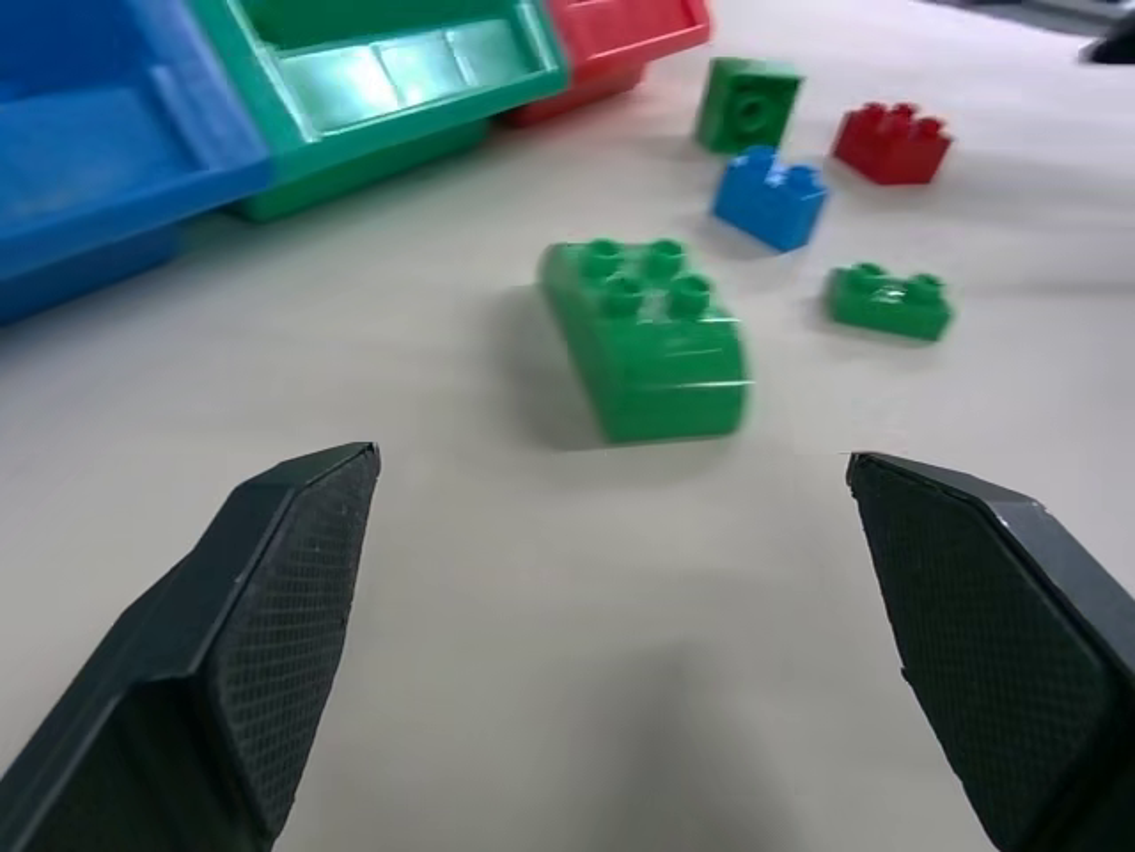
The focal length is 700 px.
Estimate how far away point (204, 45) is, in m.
0.15
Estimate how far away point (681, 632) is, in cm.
11.2
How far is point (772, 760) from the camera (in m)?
0.10
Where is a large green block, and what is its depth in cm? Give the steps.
Pixel: (644, 338)
Edge pixels: (575, 367), (720, 305)
Size in pixels = √((720 - 575)² + (367 - 305)²) = 158 px
True size ≈ 3.5 cm
Depth = focal length × true size / size in pixels = 700 × 3.5 / 158 = 15.5 cm
